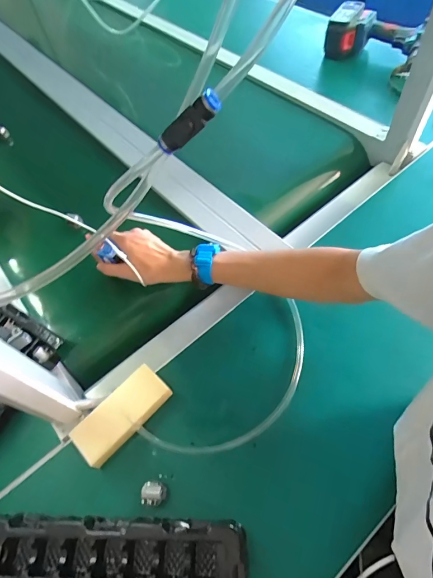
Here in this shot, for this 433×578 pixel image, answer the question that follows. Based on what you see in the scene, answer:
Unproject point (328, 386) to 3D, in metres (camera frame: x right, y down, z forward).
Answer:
(0.141, 0.122, 0.443)

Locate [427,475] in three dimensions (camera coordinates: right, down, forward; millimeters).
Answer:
(177, 157, 295)

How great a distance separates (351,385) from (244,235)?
0.933ft

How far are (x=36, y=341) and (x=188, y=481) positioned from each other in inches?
10.71

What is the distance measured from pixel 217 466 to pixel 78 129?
743 mm

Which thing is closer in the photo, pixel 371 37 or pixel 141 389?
pixel 141 389

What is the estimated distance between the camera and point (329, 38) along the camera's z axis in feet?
2.673

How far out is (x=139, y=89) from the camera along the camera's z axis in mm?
1376

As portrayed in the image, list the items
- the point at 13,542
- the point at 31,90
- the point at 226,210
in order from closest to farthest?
the point at 13,542 → the point at 226,210 → the point at 31,90

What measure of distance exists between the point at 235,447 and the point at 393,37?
0.920 meters

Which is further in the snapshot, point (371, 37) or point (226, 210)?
point (371, 37)

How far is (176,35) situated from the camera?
3.303ft

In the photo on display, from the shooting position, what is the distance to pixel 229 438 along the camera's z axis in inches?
16.72

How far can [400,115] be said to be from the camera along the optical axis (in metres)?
0.916

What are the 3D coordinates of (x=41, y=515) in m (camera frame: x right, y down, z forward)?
(-0.199, 0.257, 0.399)

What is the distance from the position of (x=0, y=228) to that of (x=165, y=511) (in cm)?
62.6

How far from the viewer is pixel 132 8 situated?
1106 millimetres

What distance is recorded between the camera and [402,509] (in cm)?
31.6

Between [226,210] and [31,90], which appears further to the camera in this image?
[31,90]

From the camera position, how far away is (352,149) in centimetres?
73.7

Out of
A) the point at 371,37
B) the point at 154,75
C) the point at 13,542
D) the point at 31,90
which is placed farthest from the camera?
the point at 154,75

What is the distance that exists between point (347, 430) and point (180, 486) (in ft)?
0.671

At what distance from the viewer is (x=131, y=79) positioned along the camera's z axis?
1.357 meters
